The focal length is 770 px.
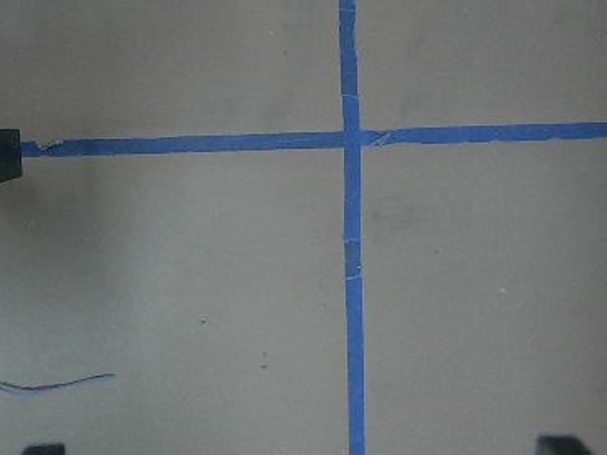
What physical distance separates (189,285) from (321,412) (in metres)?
0.115

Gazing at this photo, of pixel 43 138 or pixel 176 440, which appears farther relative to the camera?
pixel 176 440

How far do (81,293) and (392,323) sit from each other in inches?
7.57

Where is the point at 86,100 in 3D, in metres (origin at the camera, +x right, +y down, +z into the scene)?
(-0.130, -0.077, 0.452)

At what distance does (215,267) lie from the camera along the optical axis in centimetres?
47.1

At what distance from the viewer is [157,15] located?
1.470 ft

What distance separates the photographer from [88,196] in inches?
18.09

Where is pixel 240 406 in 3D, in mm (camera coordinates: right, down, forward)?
(-39, 111, 485)

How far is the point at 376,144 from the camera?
18.45 inches

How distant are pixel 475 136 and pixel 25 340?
0.991 ft

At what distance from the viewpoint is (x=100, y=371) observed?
475 mm

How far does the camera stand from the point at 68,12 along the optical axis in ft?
1.455

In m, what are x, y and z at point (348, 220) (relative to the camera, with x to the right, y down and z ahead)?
(0.027, -0.004, 0.474)

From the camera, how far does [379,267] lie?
479 millimetres

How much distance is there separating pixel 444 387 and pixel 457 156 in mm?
144

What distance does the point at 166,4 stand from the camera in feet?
1.468

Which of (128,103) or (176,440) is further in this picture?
(176,440)

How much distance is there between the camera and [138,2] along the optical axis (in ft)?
1.464

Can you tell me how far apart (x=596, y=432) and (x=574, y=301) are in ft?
0.277

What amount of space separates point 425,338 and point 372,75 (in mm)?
165
